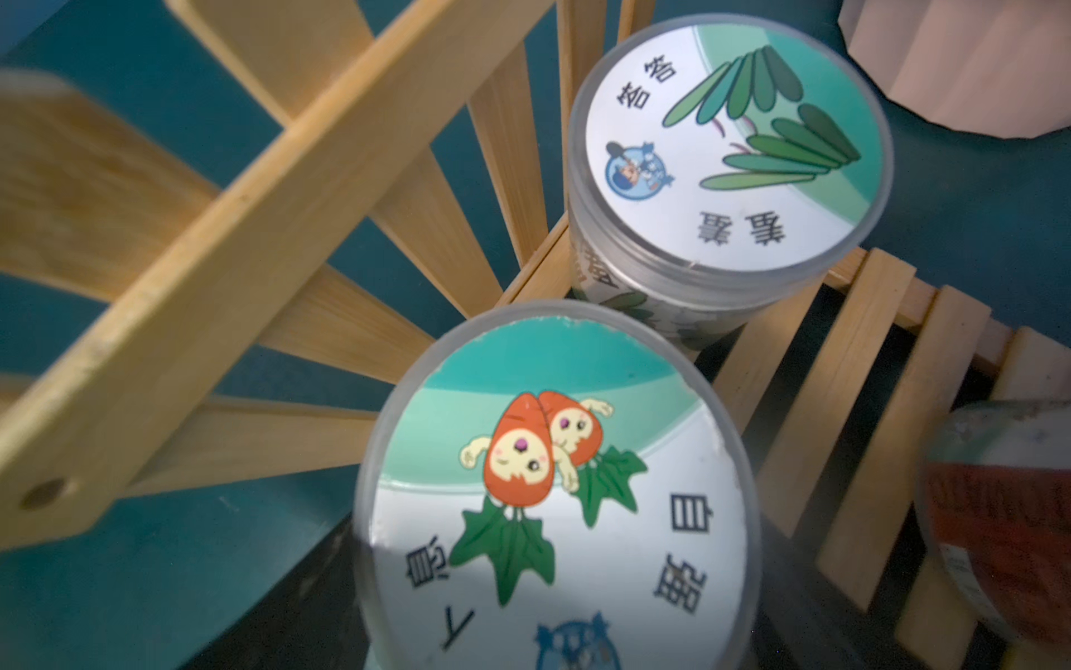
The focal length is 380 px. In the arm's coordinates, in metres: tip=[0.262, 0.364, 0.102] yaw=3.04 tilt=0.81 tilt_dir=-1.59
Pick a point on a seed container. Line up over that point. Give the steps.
Seed container: at (556, 494)
Going straight down, the gripper lands at: (538, 529)
Offset right in the image ≈ 0.006 m
Offset up in the image ≈ 0.010 m
Image right, in the arm's axes = (cos(yaw), sin(yaw)) = (cos(3.04), sin(3.04)) = (-0.995, 0.101)
Image up, in the arm's axes = (-sin(yaw), cos(yaw)) = (-0.101, -0.995)
Move = offset right · image right + offset up · image up = 0.006 · (-0.995, 0.101) + 0.010 · (-0.101, -0.995) = (-0.007, -0.009) m
Target = tip + move = (0.262, 0.364) + (-0.007, -0.009) = (0.255, 0.355) m
Length of the move = √((-0.007)² + (-0.009)²) = 0.011 m
Already lined up (within 0.02 m)? 0.011 < 0.02, so yes
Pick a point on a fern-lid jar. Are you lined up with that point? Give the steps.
Fern-lid jar: at (729, 145)
Going straight down, the gripper lands at: (538, 529)
Offset right in the image ≈ 0.050 m
Offset up in the image ≈ 0.087 m
Image right, in the arm's axes = (cos(yaw), sin(yaw)) = (cos(3.04), sin(3.04)) = (-0.995, 0.101)
Image up, in the arm's axes = (-sin(yaw), cos(yaw)) = (-0.101, -0.995)
Move = offset right · image right + offset up · image up = 0.050 · (-0.995, 0.101) + 0.087 · (-0.101, -0.995) = (-0.059, -0.082) m
Target = tip + move = (0.262, 0.364) + (-0.059, -0.082) = (0.203, 0.282) m
Length of the move = √((-0.059)² + (-0.082)²) = 0.101 m
Lined up (within 0.02 m)? 0.101 ≥ 0.02, so no
